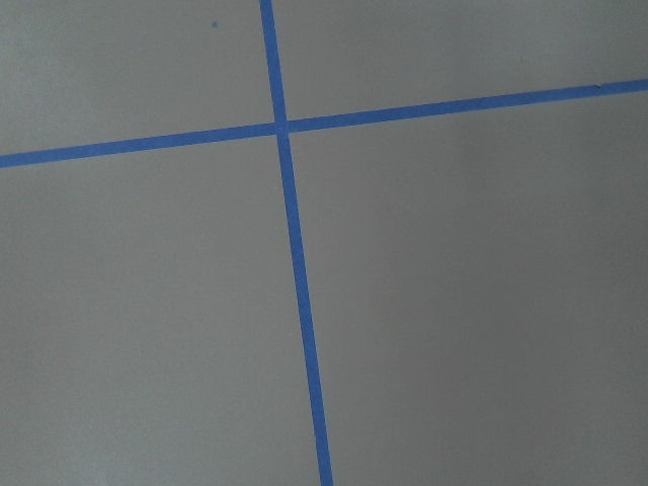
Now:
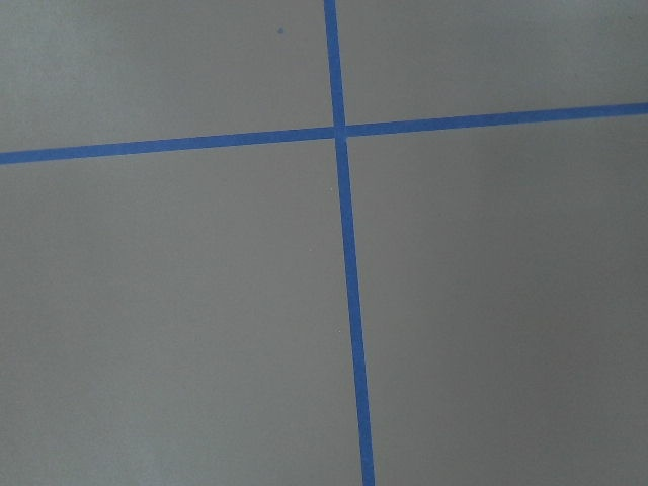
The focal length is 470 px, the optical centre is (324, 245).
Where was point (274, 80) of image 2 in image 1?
[211, 76]
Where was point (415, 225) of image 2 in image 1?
[363, 221]
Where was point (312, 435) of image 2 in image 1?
[267, 441]
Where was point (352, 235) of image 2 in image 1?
[299, 234]
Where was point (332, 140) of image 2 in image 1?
[274, 136]
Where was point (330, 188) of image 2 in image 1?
[274, 187]
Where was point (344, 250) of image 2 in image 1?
[292, 250]
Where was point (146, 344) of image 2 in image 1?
[90, 357]
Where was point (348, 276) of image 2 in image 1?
[297, 277]
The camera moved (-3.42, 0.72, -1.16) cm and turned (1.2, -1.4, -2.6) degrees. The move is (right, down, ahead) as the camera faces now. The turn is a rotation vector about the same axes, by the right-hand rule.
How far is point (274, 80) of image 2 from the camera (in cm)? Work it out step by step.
Match in image 1: (211, 76)
Lens distortion: small
With the camera's turn undone = (211, 76) rotated by (-1.2, 1.4, 2.6) degrees = (231, 83)
Disparity in x = 231 - 274 = -43 px
Pixels from centre = 231 - 324 = -93 px
Depth = (focal length × move right - pixels from centre × move ahead) / disparity = (470 × (-3.42) - (-93) × (-1.16)) / (-43) = (-1607.4 - 107.88) / (-43) = -1715.28 / (-43) = 39.9 cm
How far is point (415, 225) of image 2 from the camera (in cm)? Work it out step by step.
Match in image 1: (363, 221)
Lens distortion: small
With the camera's turn undone = (363, 221) rotated by (-1.2, 1.4, 2.6) degrees = (375, 233)
Disparity in x = 375 - 415 = -40 px
Pixels from centre = 375 - 324 = 51 px
Depth = (focal length × move right - pixels from centre × move ahead) / disparity = (470 × (-3.42) - 51 × (-1.16)) / (-40) = (-1607.4 - (-59.16)) / (-40) = -1548.24 / (-40) = 38.7 cm
